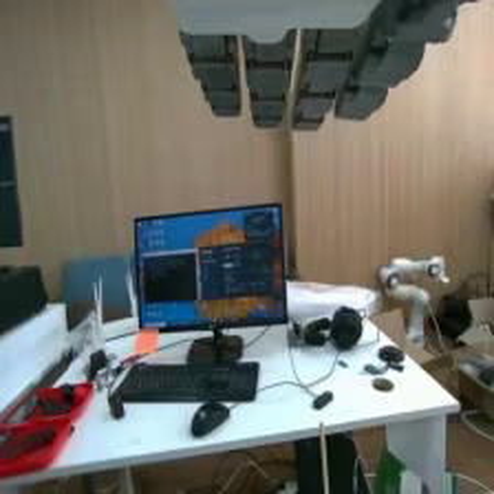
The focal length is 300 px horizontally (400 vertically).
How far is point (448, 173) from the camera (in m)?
2.71
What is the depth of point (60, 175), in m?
2.62
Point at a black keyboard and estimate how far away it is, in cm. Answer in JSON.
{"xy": [188, 382], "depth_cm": 92.2}
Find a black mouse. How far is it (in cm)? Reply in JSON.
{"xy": [210, 417], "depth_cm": 75.6}
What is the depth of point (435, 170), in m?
2.69
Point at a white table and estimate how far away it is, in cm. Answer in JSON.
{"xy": [362, 409], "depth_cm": 78.0}
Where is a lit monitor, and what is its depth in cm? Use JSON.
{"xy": [210, 270], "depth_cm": 107.7}
